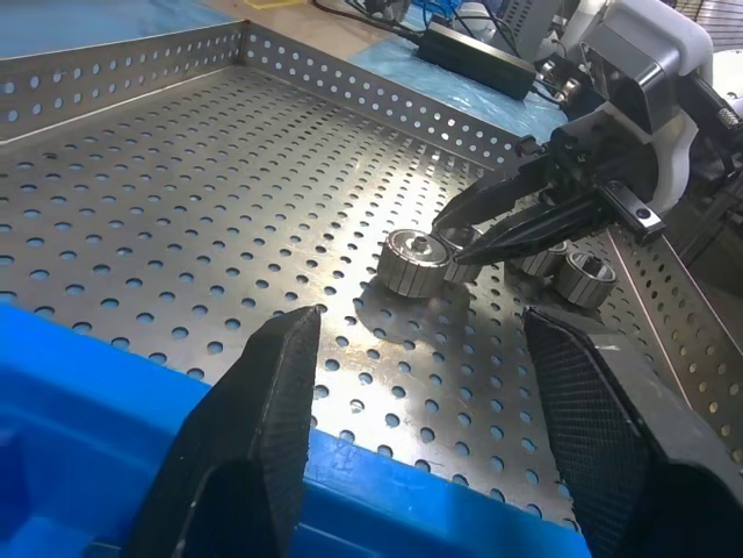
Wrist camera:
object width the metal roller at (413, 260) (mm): 35
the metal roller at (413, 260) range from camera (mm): 230
